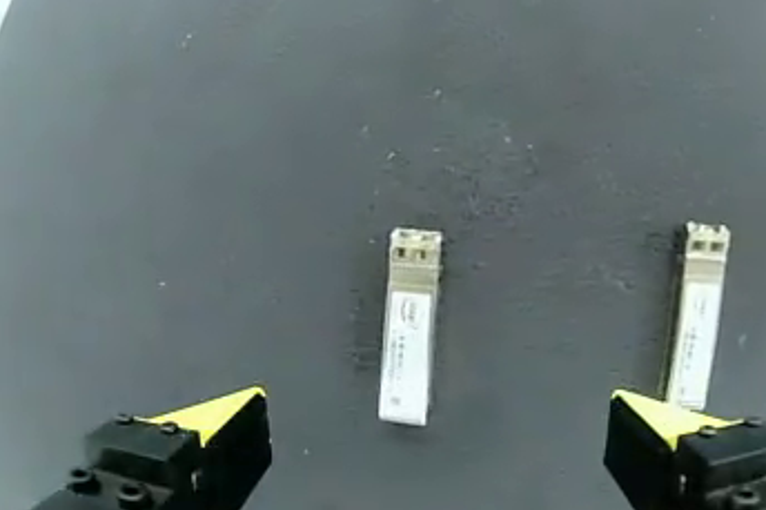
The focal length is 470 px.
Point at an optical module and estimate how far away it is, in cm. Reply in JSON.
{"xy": [413, 326], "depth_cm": 12.8}
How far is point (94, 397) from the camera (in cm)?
14.3
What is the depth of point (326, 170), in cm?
14.1
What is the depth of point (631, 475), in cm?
7.9
